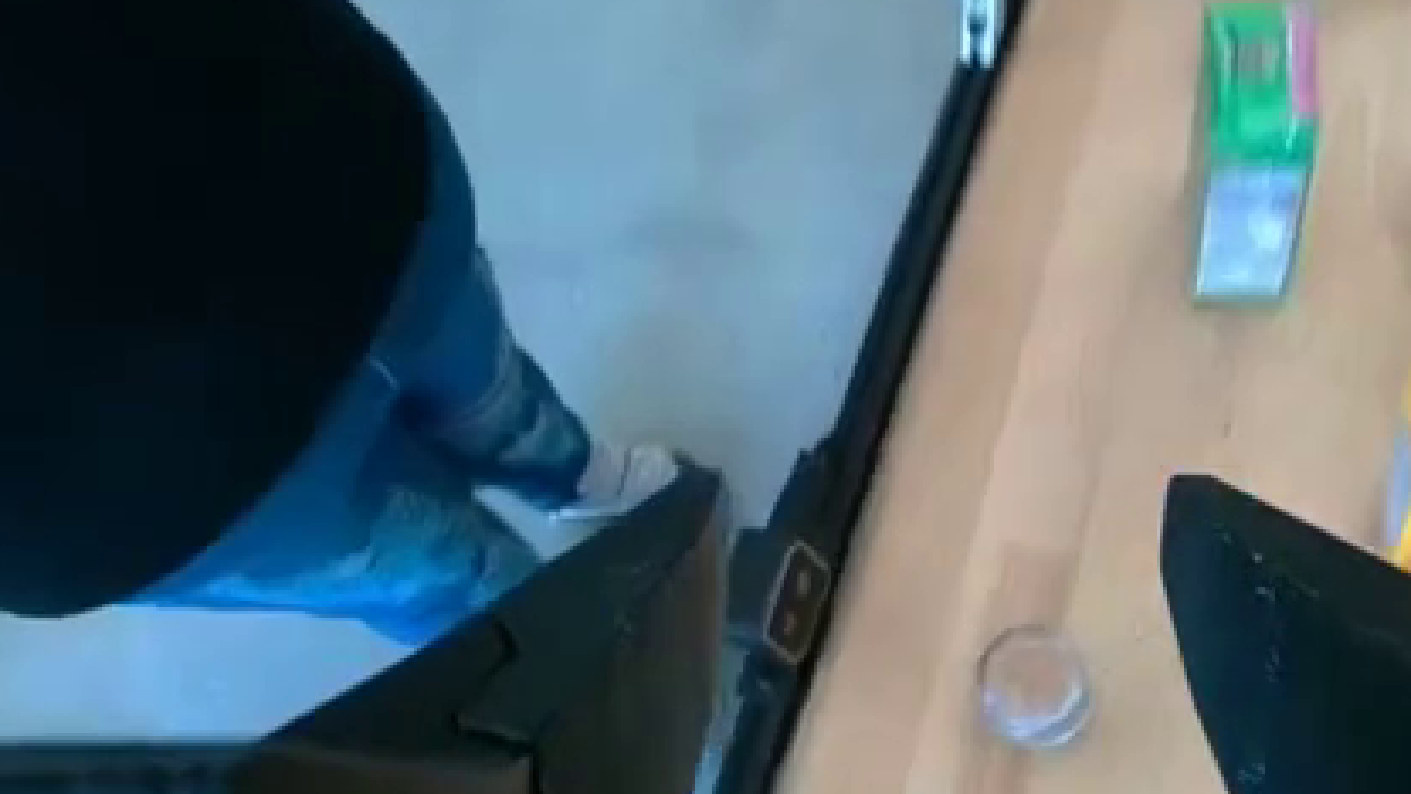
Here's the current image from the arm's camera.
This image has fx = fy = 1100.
The real-world width of the green box at 1253,137 is close to 4.2 cm.
